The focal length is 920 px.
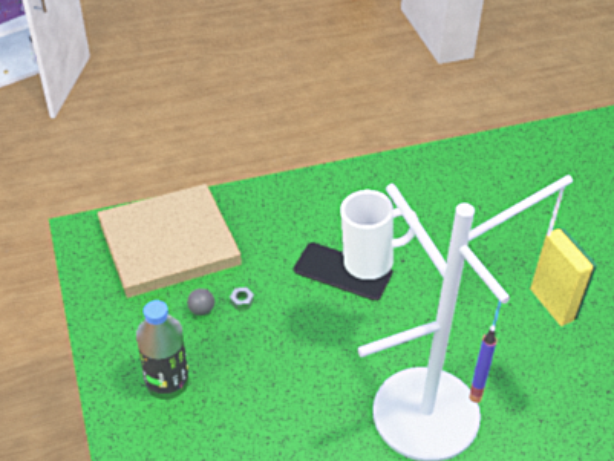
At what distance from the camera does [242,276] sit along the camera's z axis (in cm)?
151.3

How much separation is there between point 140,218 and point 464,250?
69.0 centimetres

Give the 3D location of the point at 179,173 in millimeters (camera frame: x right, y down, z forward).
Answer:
(-380, -170, 2773)

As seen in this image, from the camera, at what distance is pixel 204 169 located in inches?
109.78

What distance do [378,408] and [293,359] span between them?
15.8cm

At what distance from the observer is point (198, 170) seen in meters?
2.783

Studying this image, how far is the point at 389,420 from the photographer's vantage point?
1.310 metres

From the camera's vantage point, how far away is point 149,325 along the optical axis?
1.256m

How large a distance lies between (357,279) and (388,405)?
0.246 meters

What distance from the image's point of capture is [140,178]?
2756 millimetres

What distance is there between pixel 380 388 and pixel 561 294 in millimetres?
327

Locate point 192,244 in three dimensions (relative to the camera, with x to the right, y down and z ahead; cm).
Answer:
(-18.9, 2.3, 152.6)

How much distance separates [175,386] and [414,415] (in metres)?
0.345

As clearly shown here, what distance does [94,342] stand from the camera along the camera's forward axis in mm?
1418

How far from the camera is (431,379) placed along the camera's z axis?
125.2 centimetres

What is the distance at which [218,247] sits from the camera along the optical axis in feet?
4.992

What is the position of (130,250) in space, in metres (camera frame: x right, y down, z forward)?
(-0.286, 0.032, 1.514)
